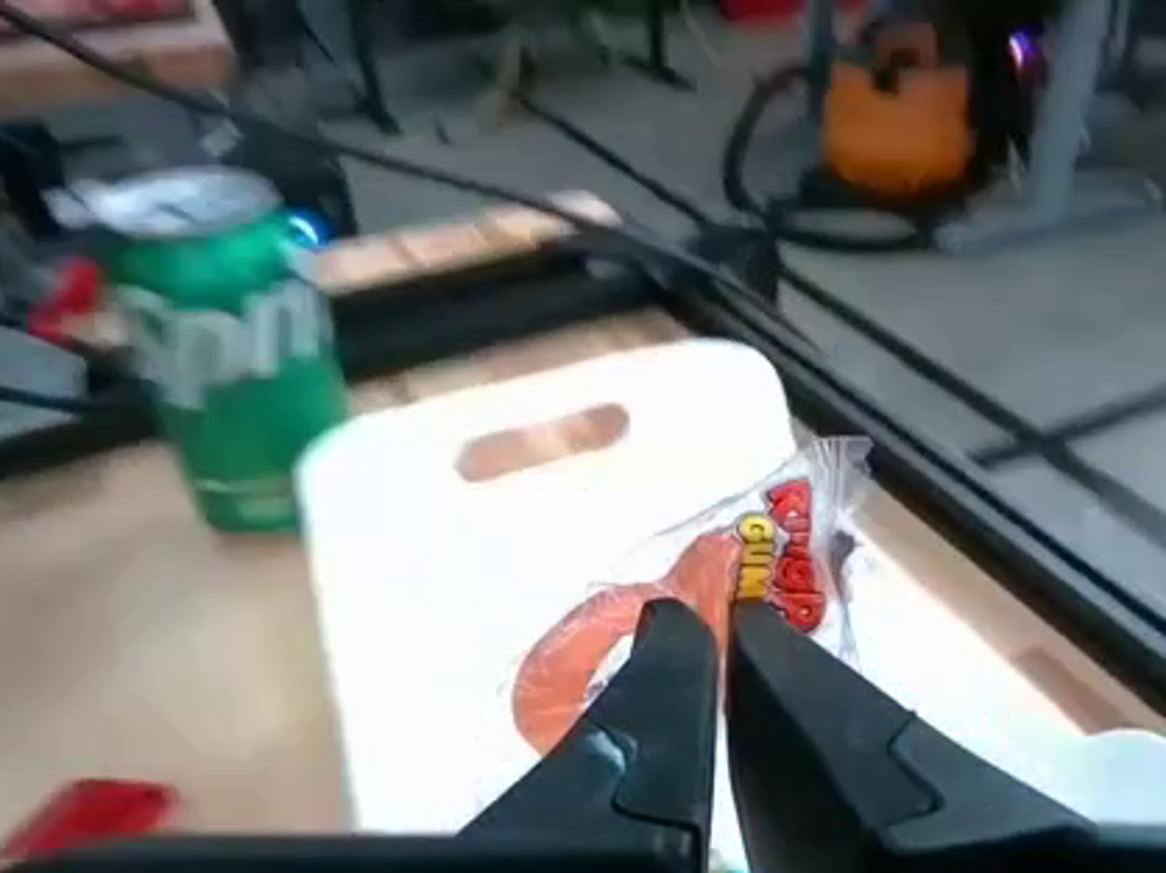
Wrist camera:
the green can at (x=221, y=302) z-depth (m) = 0.281
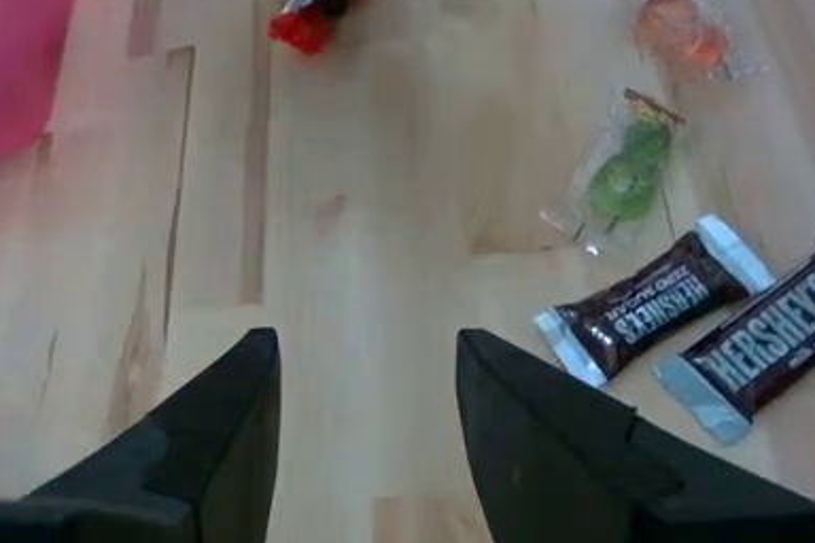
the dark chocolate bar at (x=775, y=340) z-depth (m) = 0.231
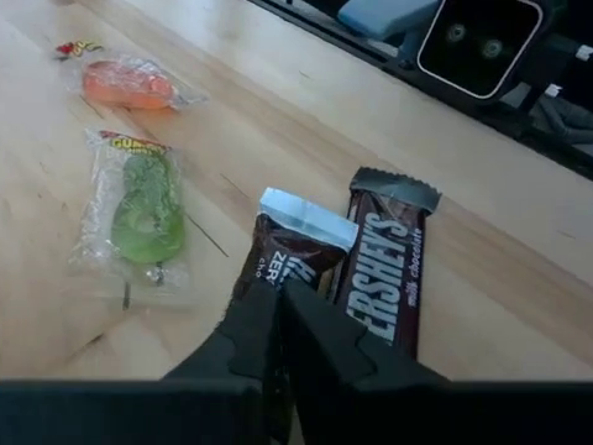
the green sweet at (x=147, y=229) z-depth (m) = 0.133
